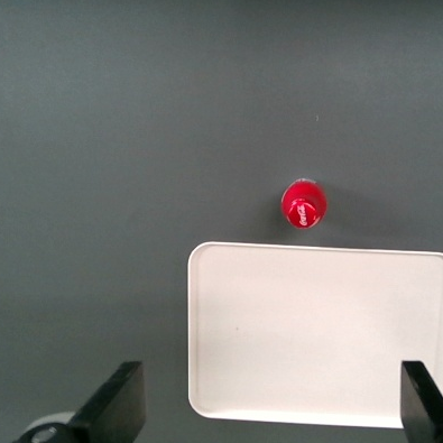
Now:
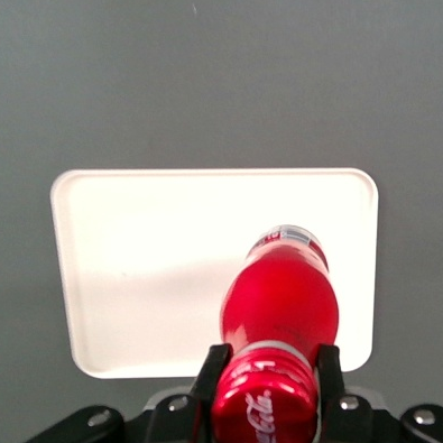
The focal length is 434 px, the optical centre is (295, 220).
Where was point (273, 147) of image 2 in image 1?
[372, 231]
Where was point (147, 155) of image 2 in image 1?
[268, 231]
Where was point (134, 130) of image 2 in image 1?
[259, 211]
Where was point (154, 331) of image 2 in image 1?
[257, 380]
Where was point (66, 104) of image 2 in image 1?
[208, 188]
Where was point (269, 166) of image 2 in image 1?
[368, 246]
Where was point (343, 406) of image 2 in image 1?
on the gripper
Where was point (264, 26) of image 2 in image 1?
[372, 133]
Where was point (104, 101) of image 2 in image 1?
[238, 187]
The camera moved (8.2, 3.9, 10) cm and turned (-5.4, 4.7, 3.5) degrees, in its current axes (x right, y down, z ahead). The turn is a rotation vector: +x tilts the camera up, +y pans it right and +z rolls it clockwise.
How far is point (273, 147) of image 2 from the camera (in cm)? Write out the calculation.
Same point in image 1: (372, 231)
Lens distortion: small
Corrected for the turn = (372, 231) rotated by (5.4, -4.7, -3.5) degrees = (335, 187)
Shift in x = 335 - 273 = 62 px
Pixels from centre = 335 - 295 = 40 px
Depth = (focal length · move right - pixels from centre · move ahead) / shift = (434 · 8.2 - 40 · 10) / 62 = (3558.8 - 400) / 62 = 3158.8 / 62 = 50.9 cm
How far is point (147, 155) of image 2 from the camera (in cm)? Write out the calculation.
Same point in image 1: (268, 231)
Lens distortion: small
Corrected for the turn = (268, 231) rotated by (5.4, -4.7, -3.5) degrees = (231, 193)
Shift in x = 231 - 147 = 84 px
Pixels from centre = 231 - 295 = -64 px
Depth = (focal length · move right - pixels from centre · move ahead) / shift = (434 · 8.2 - (-64) · 10) / 84 = (3558.8 - (-640)) / 84 = 4198.8 / 84 = 50.0 cm
